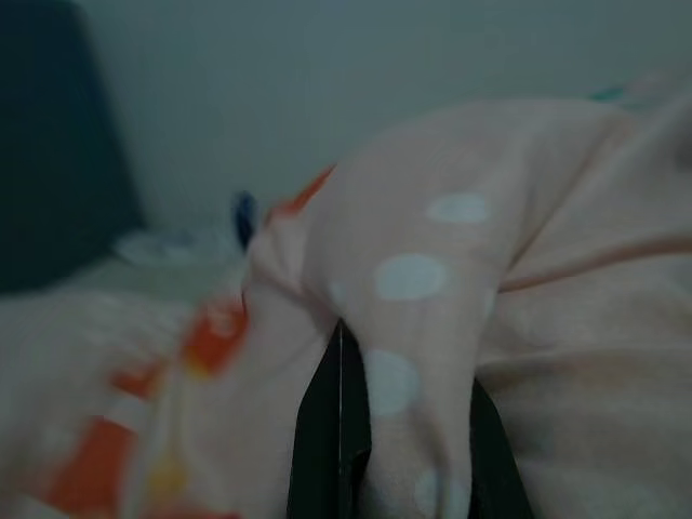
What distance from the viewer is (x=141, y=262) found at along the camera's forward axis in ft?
3.29

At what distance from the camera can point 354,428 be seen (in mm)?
68

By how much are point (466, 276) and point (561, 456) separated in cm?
3.5

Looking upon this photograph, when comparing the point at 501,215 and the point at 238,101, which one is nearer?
the point at 501,215

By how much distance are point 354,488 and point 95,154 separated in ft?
3.63

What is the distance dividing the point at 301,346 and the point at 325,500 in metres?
0.06

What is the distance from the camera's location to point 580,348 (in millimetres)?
85

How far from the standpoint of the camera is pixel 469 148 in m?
0.12

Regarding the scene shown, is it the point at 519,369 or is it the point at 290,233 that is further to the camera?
the point at 290,233

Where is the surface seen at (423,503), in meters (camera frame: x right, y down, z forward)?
(0.011, 0.035, 0.062)

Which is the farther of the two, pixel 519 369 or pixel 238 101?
pixel 238 101

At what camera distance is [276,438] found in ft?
0.33

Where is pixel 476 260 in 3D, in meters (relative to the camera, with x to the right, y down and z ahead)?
(0.027, 0.001, 0.090)

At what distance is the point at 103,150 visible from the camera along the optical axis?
100.6cm

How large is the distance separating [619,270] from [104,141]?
44.34 inches

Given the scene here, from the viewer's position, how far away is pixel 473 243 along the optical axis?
0.09m

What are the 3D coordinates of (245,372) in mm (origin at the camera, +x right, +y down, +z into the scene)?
(-29, 35, 129)

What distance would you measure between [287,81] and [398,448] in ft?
2.96

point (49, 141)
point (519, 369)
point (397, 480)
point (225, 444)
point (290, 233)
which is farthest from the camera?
point (49, 141)

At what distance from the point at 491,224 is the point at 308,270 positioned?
0.05 metres

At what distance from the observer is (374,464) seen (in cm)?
6.7

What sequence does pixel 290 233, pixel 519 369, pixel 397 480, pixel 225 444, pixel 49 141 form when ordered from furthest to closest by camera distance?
pixel 49 141 > pixel 290 233 > pixel 225 444 > pixel 519 369 > pixel 397 480

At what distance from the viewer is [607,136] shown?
12.6 cm
